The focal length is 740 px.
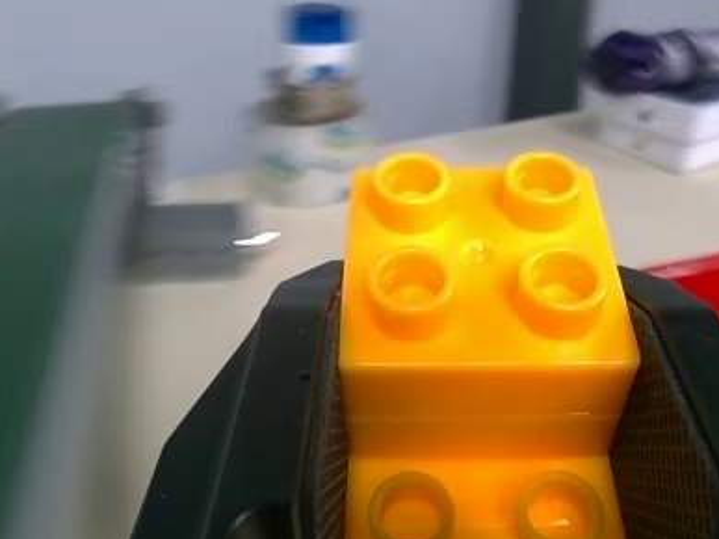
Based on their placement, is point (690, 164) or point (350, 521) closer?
point (350, 521)

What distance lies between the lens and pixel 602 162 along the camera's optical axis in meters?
0.605

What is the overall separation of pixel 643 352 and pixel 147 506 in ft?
0.161

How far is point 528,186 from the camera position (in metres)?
0.091

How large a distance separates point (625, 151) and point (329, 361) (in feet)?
1.983

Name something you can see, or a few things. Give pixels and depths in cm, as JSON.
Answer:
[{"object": "block", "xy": [485, 391], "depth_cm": 7.7}]

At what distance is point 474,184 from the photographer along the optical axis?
9.2cm

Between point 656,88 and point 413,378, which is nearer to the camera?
point 413,378

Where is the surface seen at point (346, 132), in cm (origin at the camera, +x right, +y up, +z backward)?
(-0.9, 9.9, -53.0)

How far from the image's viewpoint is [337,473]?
7.5 centimetres

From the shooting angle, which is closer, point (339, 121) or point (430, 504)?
point (430, 504)

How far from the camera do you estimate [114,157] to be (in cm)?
44.0

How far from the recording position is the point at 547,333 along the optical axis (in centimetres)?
7.6

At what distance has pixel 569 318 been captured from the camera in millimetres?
75

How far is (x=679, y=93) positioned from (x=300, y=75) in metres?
0.310

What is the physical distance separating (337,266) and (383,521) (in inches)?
1.16

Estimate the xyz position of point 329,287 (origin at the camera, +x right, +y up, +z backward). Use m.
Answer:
(-0.003, -0.002, -0.084)

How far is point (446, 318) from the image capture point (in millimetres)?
78
